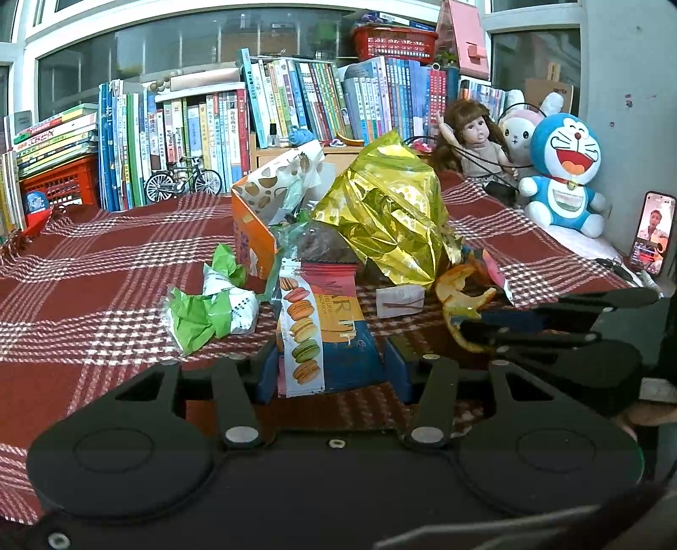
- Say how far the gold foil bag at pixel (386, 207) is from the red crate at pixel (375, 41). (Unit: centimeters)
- approx. 61.4 cm
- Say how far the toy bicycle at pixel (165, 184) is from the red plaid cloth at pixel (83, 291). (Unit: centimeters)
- approx. 39.2 cm
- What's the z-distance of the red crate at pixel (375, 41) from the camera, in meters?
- approx. 0.638 m
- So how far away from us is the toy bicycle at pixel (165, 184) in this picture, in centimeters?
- approx. 60.5 cm
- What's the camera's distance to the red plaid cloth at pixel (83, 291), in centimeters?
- approx. 28.3 cm
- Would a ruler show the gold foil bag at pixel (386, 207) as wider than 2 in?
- yes
